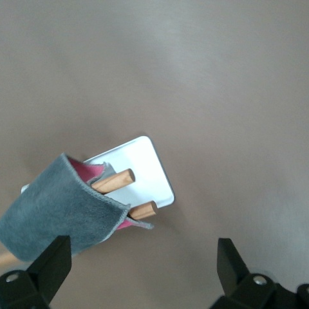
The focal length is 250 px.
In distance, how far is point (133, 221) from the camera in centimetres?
27.2

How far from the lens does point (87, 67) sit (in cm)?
36.7

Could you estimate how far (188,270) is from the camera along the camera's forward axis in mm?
381

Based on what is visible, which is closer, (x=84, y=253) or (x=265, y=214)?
(x=265, y=214)

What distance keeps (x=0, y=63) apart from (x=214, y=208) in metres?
0.398

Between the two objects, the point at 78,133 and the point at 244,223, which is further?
the point at 78,133

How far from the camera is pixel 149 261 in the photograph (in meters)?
0.393

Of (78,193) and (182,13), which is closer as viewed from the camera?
(78,193)

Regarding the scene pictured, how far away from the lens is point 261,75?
1.038 feet

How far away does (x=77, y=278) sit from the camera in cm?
43.0

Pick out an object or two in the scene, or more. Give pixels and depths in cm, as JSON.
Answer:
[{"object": "cloth", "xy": [56, 212], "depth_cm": 26.1}]

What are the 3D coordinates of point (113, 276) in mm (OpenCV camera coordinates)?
(-69, 203, 413)

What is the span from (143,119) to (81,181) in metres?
0.142

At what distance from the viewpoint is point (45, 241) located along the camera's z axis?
0.281 m

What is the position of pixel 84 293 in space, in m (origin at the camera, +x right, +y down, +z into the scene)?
(-0.123, 0.243, 0.431)

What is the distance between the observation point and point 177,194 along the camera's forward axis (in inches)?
14.41

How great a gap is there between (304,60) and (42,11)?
0.366 meters

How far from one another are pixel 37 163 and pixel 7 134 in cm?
6.9
